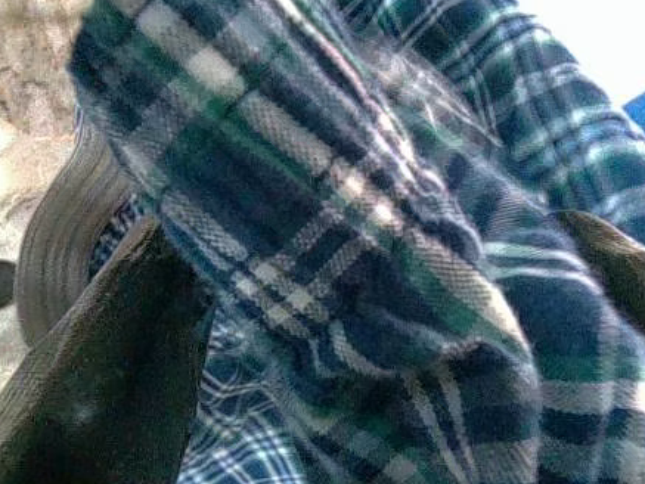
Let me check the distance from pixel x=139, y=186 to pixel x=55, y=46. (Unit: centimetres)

88.9 centimetres

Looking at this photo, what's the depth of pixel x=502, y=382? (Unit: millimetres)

62 millimetres

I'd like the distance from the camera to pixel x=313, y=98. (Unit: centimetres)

6.2 centimetres

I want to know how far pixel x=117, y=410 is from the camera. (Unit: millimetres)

65 millimetres

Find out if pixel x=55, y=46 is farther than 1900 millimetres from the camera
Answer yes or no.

No

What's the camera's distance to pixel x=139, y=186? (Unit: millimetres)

66 millimetres

